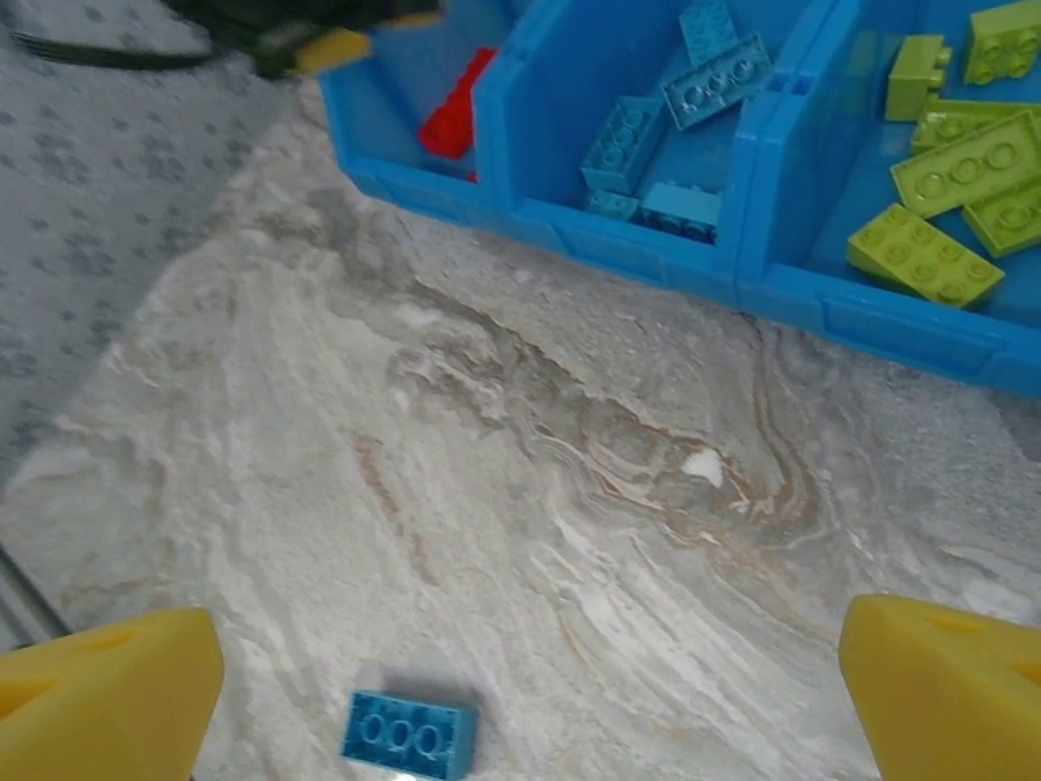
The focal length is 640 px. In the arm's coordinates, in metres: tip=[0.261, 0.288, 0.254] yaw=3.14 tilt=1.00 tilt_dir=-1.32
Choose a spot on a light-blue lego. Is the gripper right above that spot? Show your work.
Light-blue lego: at (407, 736)
Spot straight below the gripper: (721, 701)
Gap right in the image ≈ -0.154 m
Gap up in the image ≈ -0.010 m
Image right, in the arm's axes = (cos(yaw), sin(yaw)) = (cos(3.14), sin(3.14)) = (-1.000, 0.002)
Image up, in the arm's axes = (-sin(yaw), cos(yaw)) = (-0.002, -1.000)
Move = gap right × image right + gap up × image up = -0.154 × (-1.000, 0.002) + (-0.010) × (-0.002, -1.000) = (0.154, 0.010) m
Target = tip + move = (0.261, 0.288) + (0.154, 0.010) = (0.415, 0.298) m
Distance to move = √(0.154² + 0.010²) = 0.154 m
Lined up (within 0.02 m)? 0.154 ≥ 0.02, so no
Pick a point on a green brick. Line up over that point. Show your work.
Green brick: at (949, 178)
Spot straight below the gripper: (721, 701)
Gap right in the image ≈ 0.159 m
Gap up in the image ≈ 0.238 m
Image right, in the arm's axes = (cos(yaw), sin(yaw)) = (cos(3.14), sin(3.14)) = (-1.000, 0.002)
Image up, in the arm's axes = (-sin(yaw), cos(yaw)) = (-0.002, -1.000)
Move = gap right × image right + gap up × image up = 0.159 × (-1.000, 0.002) + 0.238 × (-0.002, -1.000) = (-0.159, -0.238) m
Target = tip + move = (0.261, 0.288) + (-0.159, -0.238) = (0.102, 0.050) m
Distance to move = √((-0.159)² + (-0.238)²) = 0.286 m
Lined up before the move (within 0.02 m)? 0.286 ≥ 0.02, so no
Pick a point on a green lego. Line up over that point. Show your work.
Green lego: at (898, 248)
Spot straight below the gripper: (721, 701)
Gap right in the image ≈ 0.124 m
Gap up in the image ≈ 0.199 m
Image right, in the arm's axes = (cos(yaw), sin(yaw)) = (cos(3.14), sin(3.14)) = (-1.000, 0.002)
Image up, in the arm's axes = (-sin(yaw), cos(yaw)) = (-0.002, -1.000)
Move = gap right × image right + gap up × image up = 0.124 × (-1.000, 0.002) + 0.199 × (-0.002, -1.000) = (-0.124, -0.199) m
Target = tip + move = (0.261, 0.288) + (-0.124, -0.199) = (0.137, 0.089) m
Distance to move = √((-0.124)² + (-0.199)²) = 0.234 m
Lined up before the move (within 0.02 m)? 0.234 ≥ 0.02, so no
